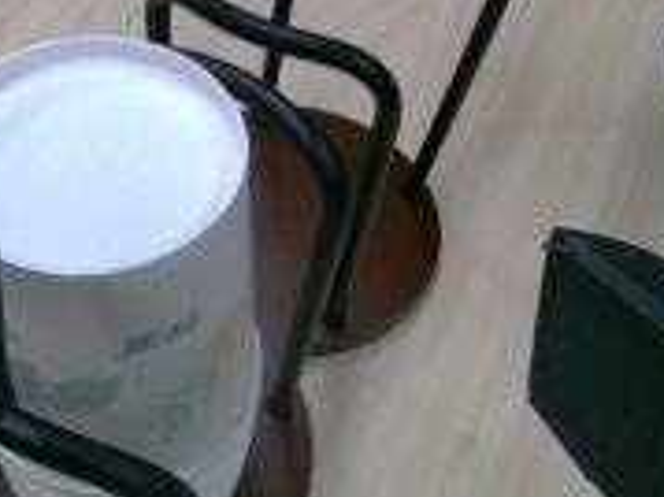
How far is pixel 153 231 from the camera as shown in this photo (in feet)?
0.42

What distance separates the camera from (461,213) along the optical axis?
326mm

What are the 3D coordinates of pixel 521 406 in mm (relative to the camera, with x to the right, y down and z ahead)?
(61, 52, 283)

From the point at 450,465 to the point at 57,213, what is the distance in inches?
6.98

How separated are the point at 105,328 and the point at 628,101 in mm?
305

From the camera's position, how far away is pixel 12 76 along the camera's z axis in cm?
14.1

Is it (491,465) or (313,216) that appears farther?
(313,216)

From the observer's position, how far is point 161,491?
0.407 ft

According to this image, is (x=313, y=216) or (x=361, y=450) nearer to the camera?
(x=361, y=450)

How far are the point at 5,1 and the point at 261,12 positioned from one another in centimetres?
12.1

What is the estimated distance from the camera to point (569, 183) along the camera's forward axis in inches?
13.50

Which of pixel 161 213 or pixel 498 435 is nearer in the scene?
pixel 161 213

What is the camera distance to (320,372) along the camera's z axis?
277 mm

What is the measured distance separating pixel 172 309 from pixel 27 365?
0.03m

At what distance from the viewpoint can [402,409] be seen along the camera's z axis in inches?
10.81

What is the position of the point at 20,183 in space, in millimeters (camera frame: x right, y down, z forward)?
(-53, -11, 130)

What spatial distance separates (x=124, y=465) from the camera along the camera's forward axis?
12.1 centimetres

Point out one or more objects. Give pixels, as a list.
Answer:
- brown two-ring holder (372, 246)
